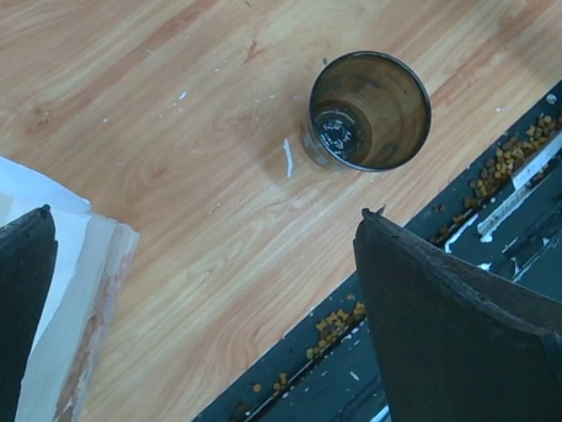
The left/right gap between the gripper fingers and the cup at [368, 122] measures 5.3 in to the right.
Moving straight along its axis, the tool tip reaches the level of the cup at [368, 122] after 9.0 in.
